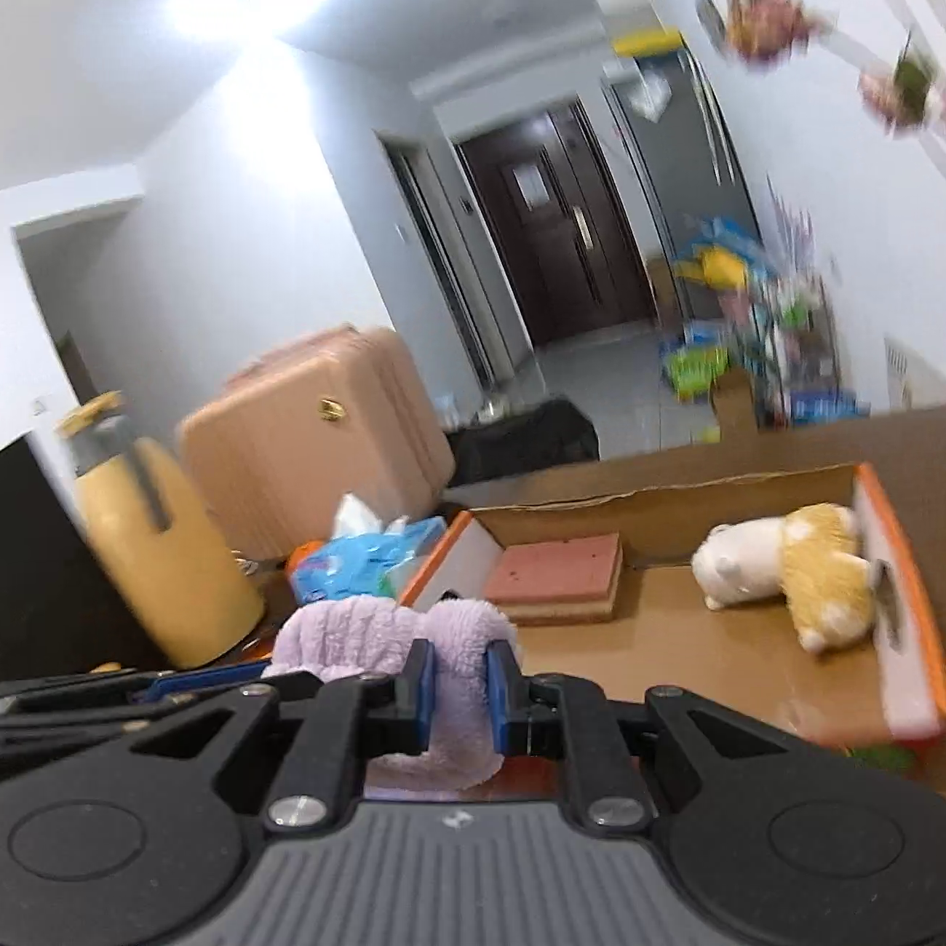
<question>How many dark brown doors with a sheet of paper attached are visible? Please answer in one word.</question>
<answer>One</answer>
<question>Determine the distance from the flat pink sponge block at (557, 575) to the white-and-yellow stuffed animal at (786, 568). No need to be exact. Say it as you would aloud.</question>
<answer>one hundred seventy-two millimetres</answer>
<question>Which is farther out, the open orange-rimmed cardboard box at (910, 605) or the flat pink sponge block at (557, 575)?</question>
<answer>the flat pink sponge block</answer>
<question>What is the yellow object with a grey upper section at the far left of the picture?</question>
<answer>It is a jug that resembles a thermos flask.</answer>
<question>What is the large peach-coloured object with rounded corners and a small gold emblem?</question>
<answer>It is a hard-shelled case resembling a suitcase.</answer>
